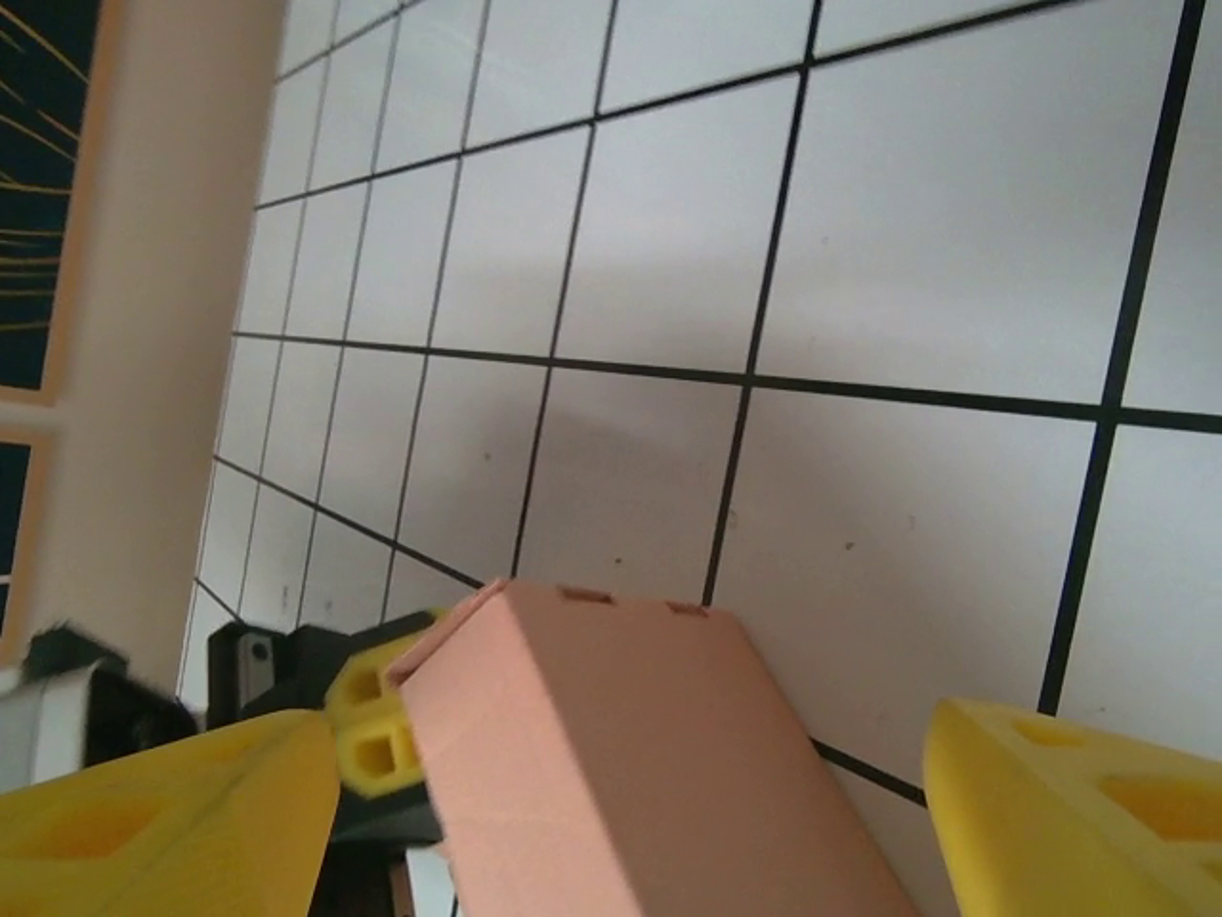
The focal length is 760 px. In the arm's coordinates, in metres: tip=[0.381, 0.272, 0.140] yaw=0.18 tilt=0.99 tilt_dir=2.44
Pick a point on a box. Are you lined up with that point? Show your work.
Box: at (621, 763)
Spot straight below the gripper: (994, 690)
Error right in the picture ~ -0.039 m
Error up in the picture ~ -0.009 m
Picture right, in the arm's axes = (cos(yaw), sin(yaw)) = (cos(0.18), sin(0.18)) = (0.984, 0.179)
Picture up, in the arm's axes = (-sin(yaw), cos(yaw)) = (-0.179, 0.984)
Move = error right * picture right + error up * picture up = -0.039 * (0.984, 0.179) + (-0.009) * (-0.179, 0.984) = (-0.037, -0.016) m
Goal = tip + move = (0.381, 0.272) + (-0.037, -0.016) = (0.344, 0.256) m
Distance to move = sqrt((-0.037)**2 + (-0.016)**2) = 0.040 m
Lined up (within 0.02 m)? 0.040 >= 0.02, so no
